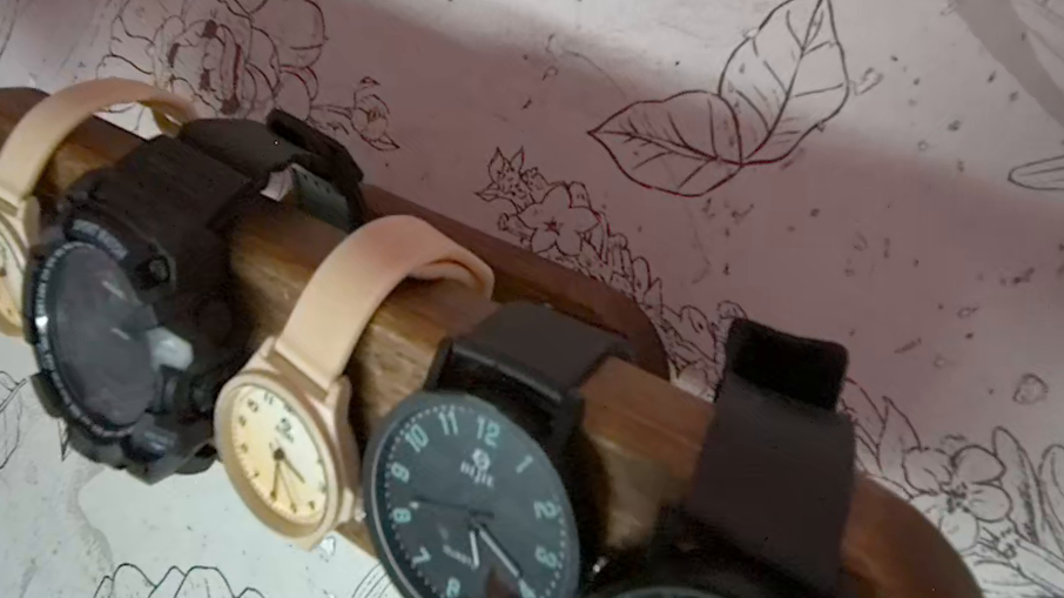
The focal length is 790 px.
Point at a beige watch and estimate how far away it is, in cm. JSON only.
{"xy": [284, 403], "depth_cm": 14.2}
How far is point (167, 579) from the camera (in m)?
0.277
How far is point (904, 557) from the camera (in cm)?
10.6
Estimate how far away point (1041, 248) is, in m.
0.170
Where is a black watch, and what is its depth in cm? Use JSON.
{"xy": [136, 335], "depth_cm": 15.0}
